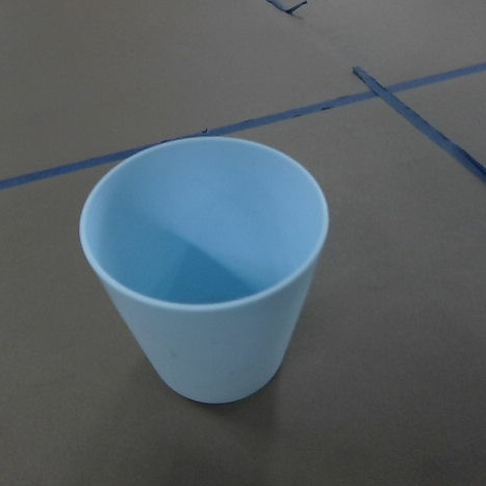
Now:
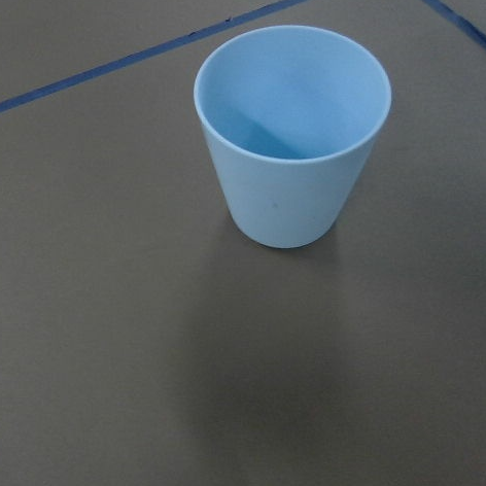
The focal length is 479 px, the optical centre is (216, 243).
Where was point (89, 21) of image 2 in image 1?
[10, 82]
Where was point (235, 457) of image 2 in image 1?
out of view
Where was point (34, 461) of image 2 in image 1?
out of view
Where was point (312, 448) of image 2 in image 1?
out of view
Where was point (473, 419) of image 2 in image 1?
out of view
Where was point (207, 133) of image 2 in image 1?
moved
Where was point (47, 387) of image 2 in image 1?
out of view
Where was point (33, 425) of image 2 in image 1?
out of view
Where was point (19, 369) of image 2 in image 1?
out of view
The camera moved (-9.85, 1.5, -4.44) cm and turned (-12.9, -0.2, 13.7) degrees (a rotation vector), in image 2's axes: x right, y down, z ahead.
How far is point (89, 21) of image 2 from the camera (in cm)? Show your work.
Same point in image 1: (10, 82)
Lens distortion: small
With the camera's turn undone = (10, 82) rotated by (12.9, 0.2, -13.7) degrees = (-57, 13)
Disparity in x = -57 - 89 = -146 px
Pixels from centre = -57 - 216 = -273 px
Depth = (focal length × move right - pixels from centre × move ahead) / disparity = (479 × (-9.85) - (-273) × (-4.44)) / (-146) = (-4718.15 - 1212.12) / (-146) = -5930.27 / (-146) = 40.6 cm
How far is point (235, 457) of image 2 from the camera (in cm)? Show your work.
Same point in image 1: out of view, so can't triangulate
Depth ≈ 22.3 cm
